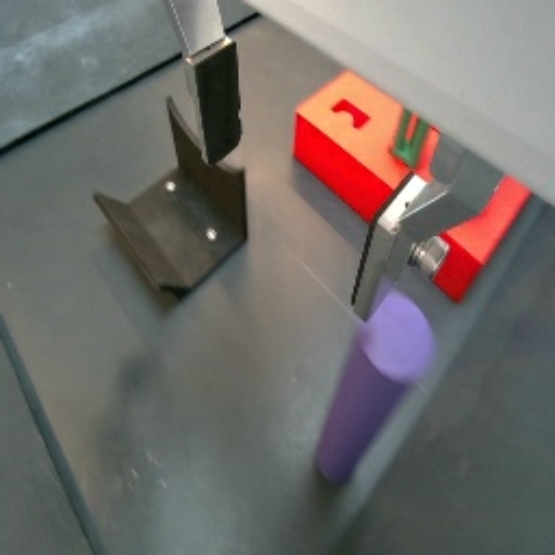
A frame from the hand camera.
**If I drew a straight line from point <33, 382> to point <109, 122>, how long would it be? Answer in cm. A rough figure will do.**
The real-world distance between point <33, 382> and point <109, 122> is approximately 28 centimetres.

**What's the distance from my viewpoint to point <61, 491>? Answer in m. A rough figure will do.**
The estimated depth of point <61, 491> from the camera is 0.24 metres.

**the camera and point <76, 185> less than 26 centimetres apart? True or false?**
False.

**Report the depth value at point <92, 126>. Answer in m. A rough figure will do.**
The camera is separated from point <92, 126> by 0.45 metres.

